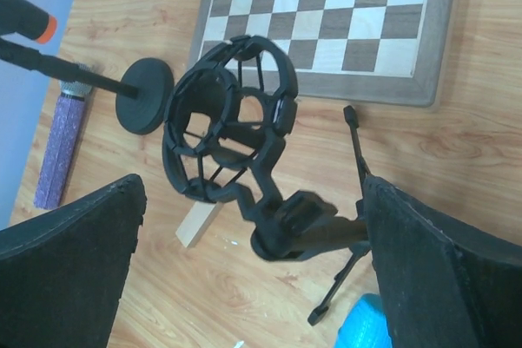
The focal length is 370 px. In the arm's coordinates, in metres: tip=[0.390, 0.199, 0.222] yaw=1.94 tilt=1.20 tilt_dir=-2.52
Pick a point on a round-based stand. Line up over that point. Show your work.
Round-based stand: pixel (139, 110)
Spot straight below the gripper: (275, 187)
Offset right in the image ~ -0.323 m
Offset up in the image ~ 0.142 m
Image right, in the arm's axes = (cos(yaw), sin(yaw)) = (cos(1.94), sin(1.94)) = (-0.361, 0.933)
Image up, in the arm's axes = (-sin(yaw), cos(yaw)) = (-0.933, -0.361)
Move = offset right * image right + offset up * image up = -0.323 * (-0.361, 0.933) + 0.142 * (-0.933, -0.361) = (-0.016, -0.353) m
Target = tip + move = (0.390, 0.199) + (-0.016, -0.353) = (0.374, -0.154) m
Distance to move = sqrt((-0.016)**2 + (-0.353)**2) = 0.353 m
Already lined up (within 0.02 m)? 0.353 >= 0.02, so no
